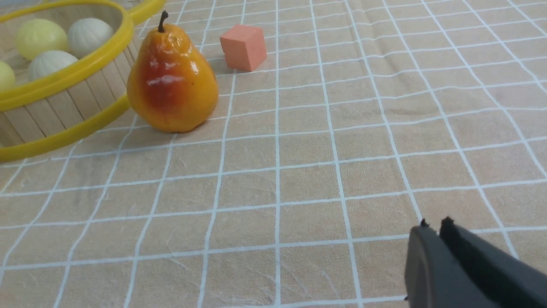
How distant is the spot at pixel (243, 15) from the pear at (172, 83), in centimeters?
28.4
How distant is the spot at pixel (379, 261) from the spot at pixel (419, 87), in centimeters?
20.1
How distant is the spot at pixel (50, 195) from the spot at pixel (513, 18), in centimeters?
52.0
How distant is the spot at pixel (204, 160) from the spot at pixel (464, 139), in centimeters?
21.6
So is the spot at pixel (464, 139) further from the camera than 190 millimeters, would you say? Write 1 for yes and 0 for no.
1
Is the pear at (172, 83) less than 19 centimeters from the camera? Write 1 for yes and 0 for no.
0
